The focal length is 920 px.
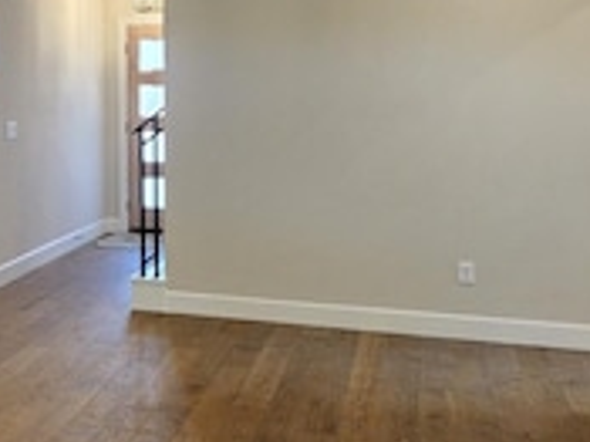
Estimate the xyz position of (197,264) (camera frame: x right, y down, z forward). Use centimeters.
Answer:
(-62, 26, 568)

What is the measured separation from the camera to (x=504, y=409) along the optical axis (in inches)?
174

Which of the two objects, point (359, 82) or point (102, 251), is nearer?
point (359, 82)

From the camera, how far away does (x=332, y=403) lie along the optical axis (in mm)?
4349

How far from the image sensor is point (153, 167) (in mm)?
8310

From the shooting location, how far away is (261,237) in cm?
560

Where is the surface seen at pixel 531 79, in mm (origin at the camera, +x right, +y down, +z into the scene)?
(1194, -773, 5274)

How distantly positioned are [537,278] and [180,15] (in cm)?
245

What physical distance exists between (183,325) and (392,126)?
165cm

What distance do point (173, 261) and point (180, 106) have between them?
953 millimetres

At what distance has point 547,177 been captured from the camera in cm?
535

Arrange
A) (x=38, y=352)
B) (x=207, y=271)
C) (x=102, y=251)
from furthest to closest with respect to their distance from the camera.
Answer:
1. (x=102, y=251)
2. (x=207, y=271)
3. (x=38, y=352)

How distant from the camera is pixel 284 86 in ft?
17.9

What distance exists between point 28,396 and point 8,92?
275cm

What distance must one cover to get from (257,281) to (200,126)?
0.99m

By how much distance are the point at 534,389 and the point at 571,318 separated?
0.84 metres

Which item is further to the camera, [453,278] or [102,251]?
[102,251]

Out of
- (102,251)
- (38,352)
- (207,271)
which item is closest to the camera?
(38,352)

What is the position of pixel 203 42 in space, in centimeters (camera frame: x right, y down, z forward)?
(-55, -107, 546)

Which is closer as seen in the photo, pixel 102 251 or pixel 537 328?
pixel 537 328

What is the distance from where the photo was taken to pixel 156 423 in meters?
3.94

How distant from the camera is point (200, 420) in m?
4.02

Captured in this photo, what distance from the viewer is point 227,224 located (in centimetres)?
562
